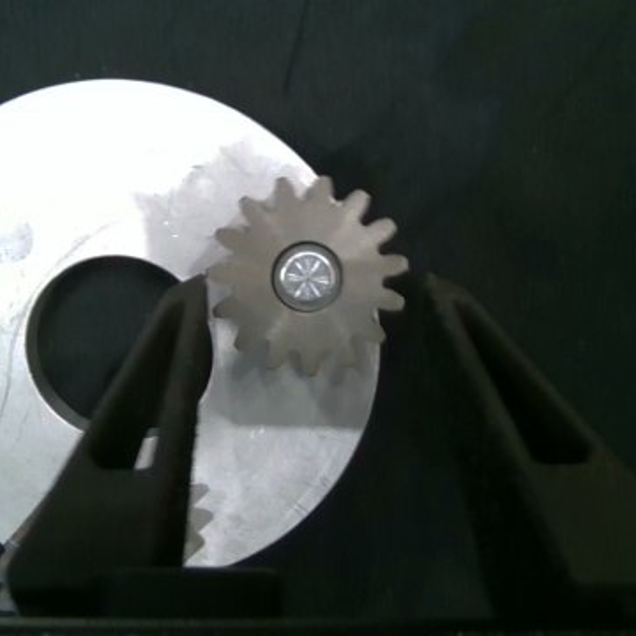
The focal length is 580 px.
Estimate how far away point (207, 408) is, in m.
0.155
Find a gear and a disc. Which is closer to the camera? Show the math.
Gear: at (306, 271), depth ≈ 11.7 cm
Disc: at (105, 168), depth ≈ 14.5 cm
Depths: 11.7 < 14.5
Closer: gear
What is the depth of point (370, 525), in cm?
16.6
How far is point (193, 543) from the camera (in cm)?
16.1
